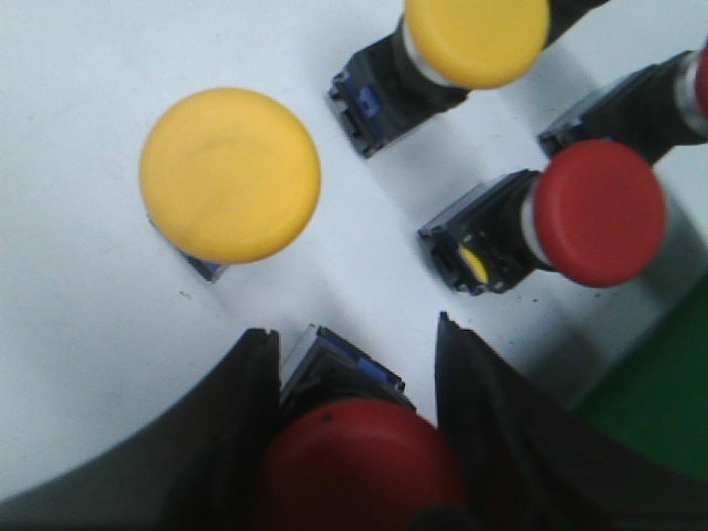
Input: Depth estimate for the yellow button at (x=229, y=166), please. Give it in mm. No need to be exact. Answer in JSON.
Output: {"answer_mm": 116}
Input: In this image, is the yellow button at (x=229, y=166) narrower than 70 millimeters? Answer in JSON.
Output: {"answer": true}
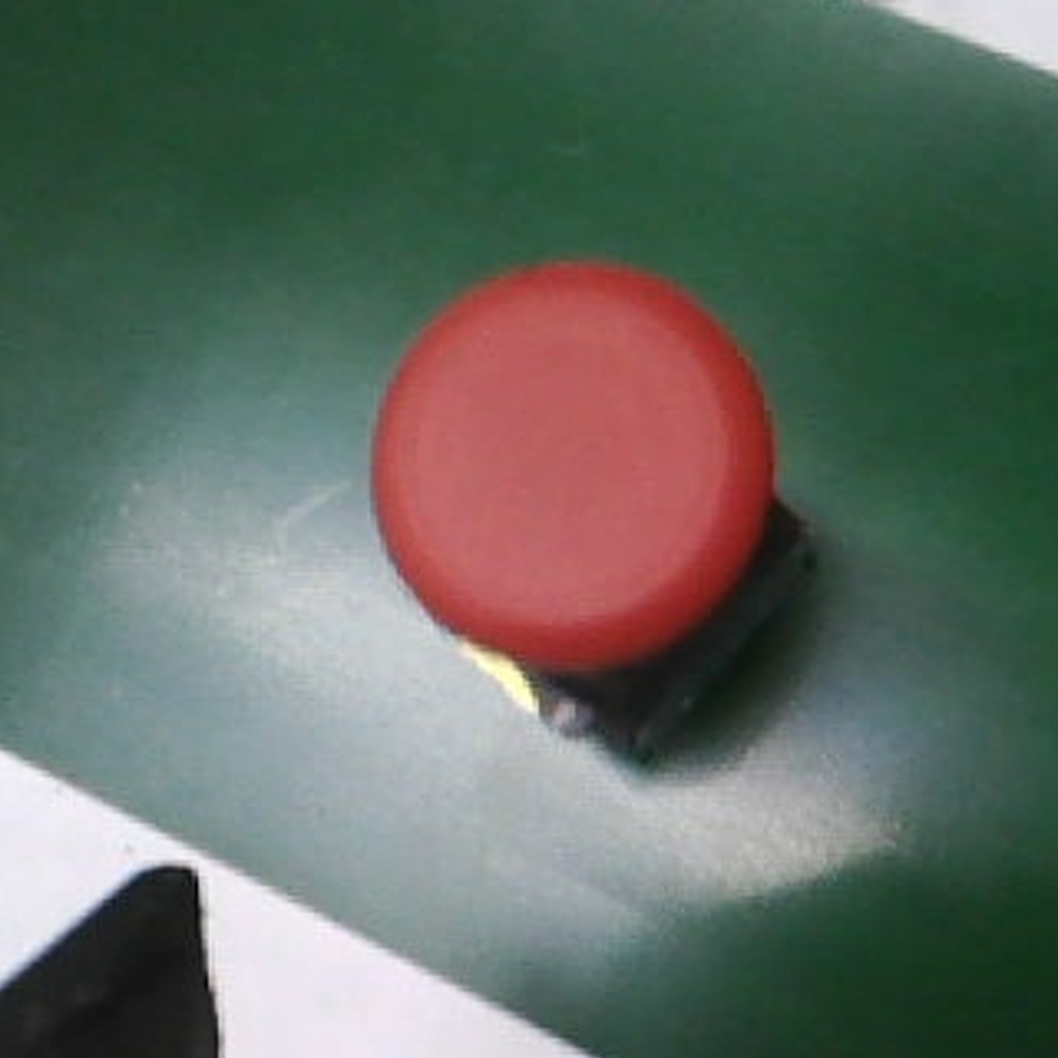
Input: Depth estimate for the red button, please. Give it in mm. No need to be exact. Answer in JSON.
Output: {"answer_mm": 145}
Input: In this image, is the red button narrower than 21 millimeters? Answer in JSON.
Output: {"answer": false}
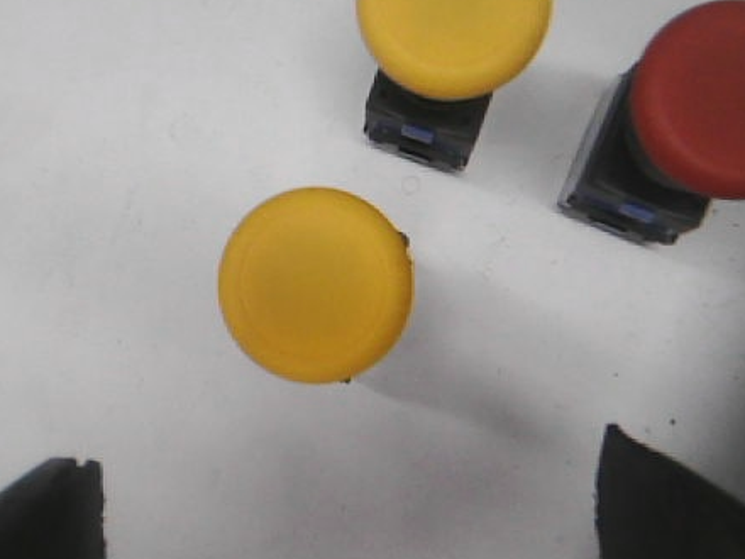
Input: Depth estimate for the yellow button at (x=315, y=268), please. Give it in mm. No need to be exact. Answer in JSON.
Output: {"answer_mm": 160}
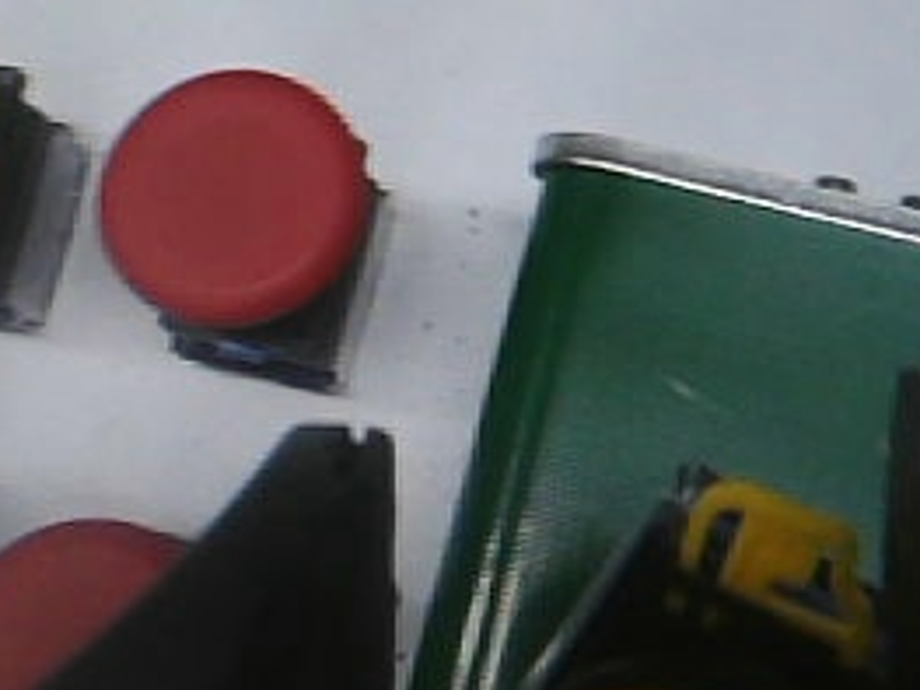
Input: Depth estimate for the red button at (x=232, y=197), please. Give it in mm. No need to be exact. Answer in JSON.
Output: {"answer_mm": 250}
